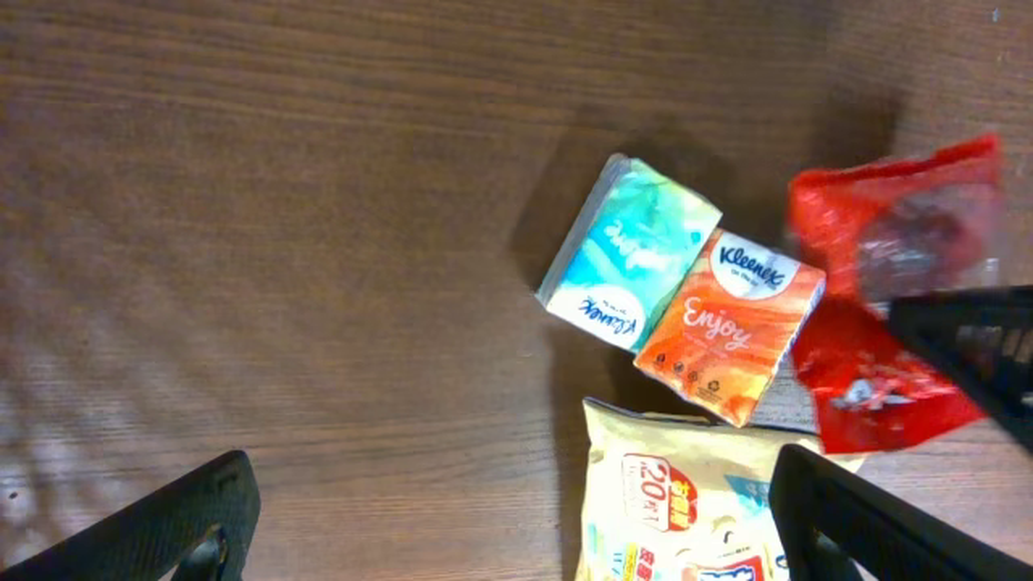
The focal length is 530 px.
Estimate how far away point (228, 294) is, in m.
0.227
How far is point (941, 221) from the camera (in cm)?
21.7
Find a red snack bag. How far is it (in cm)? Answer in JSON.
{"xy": [894, 218], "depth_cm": 22.1}
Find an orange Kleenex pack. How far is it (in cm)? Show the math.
Location: (748, 296)
Edge pixels: (686, 399), (772, 251)
Apparent span = sqrt((772 - 686)**2 + (399 - 251)**2) = 171 px
Real span ~ 7.2 cm
Depth = focal length * real span / apparent span = 530 * 7.2 / 171 = 22.3 cm
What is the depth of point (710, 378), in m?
0.219
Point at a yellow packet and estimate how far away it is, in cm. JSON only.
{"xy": [675, 510], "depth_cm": 23.5}
